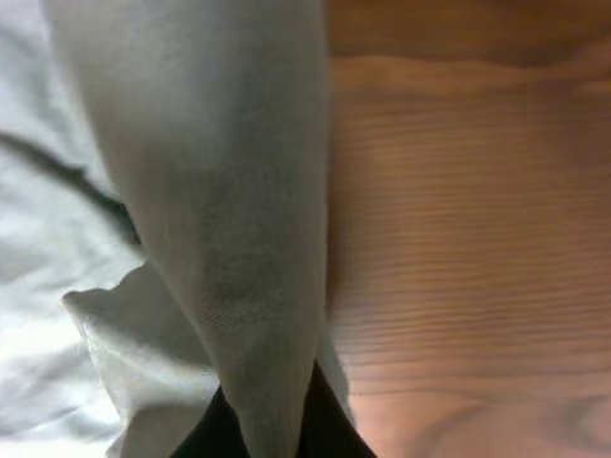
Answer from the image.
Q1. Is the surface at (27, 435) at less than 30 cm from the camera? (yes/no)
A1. yes

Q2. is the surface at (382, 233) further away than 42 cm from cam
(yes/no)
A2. no

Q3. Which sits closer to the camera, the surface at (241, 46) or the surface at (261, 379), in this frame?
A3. the surface at (261, 379)

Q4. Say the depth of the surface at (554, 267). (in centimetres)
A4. approx. 24.2 cm

